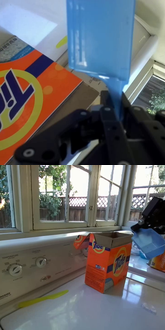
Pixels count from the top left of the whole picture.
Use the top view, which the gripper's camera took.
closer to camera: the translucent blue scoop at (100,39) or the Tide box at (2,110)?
The translucent blue scoop
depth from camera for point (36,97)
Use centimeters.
25.6 centimeters
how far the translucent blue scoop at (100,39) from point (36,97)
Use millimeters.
153 millimeters
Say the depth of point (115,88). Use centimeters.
15.3 centimeters
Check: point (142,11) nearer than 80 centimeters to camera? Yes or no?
Yes
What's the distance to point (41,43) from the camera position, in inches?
16.2 inches
